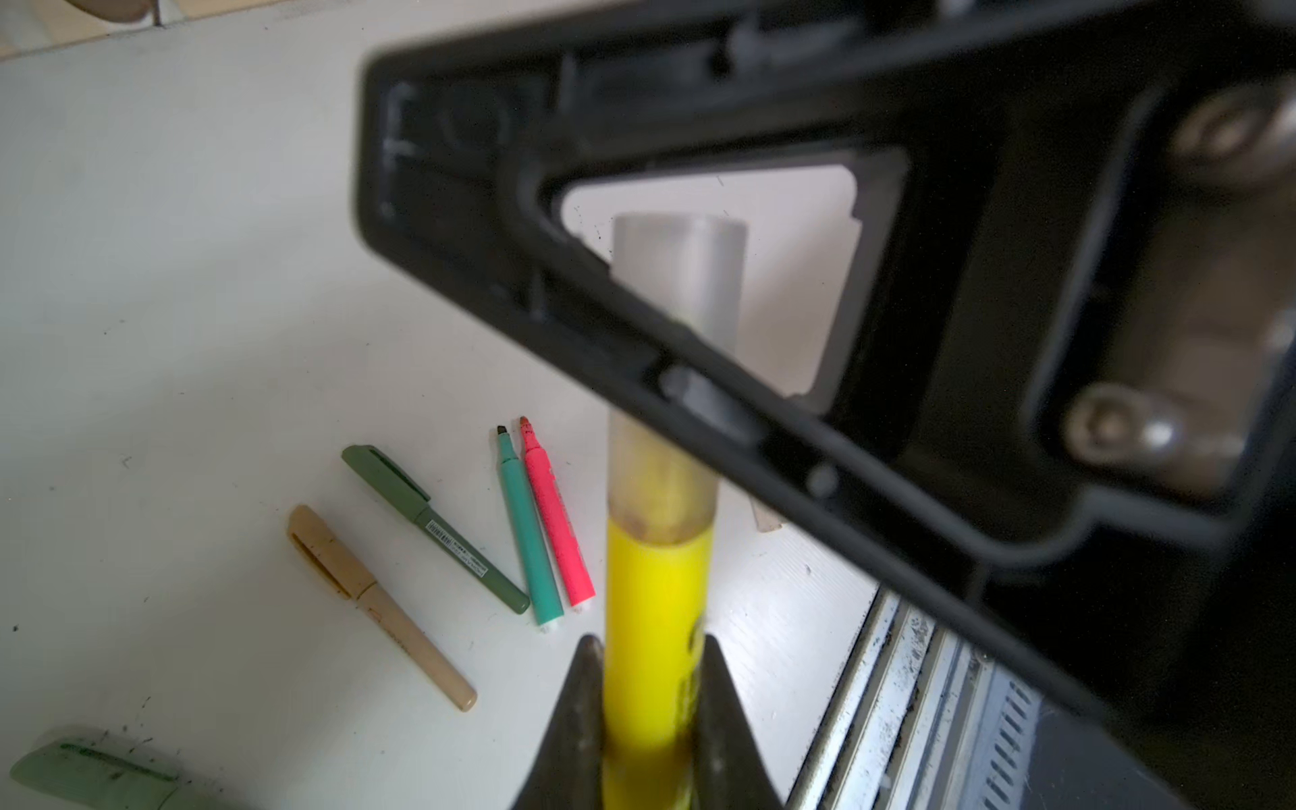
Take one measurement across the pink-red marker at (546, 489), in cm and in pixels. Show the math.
Real span ≈ 11.6 cm
Edge pixels: (522, 417), (584, 602)
Span in the image = √((584 − 522)² + (602 − 417)²) = 195 px
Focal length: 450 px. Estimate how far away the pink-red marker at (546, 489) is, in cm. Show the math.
Depth = focal length × real span / span in the image = 450 × 11.6 / 195 = 26.8 cm
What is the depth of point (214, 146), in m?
0.335
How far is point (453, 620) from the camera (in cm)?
25.0
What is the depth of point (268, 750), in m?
0.210
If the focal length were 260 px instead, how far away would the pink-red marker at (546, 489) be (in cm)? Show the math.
Depth = focal length × real span / span in the image = 260 × 11.6 / 195 = 15.5 cm
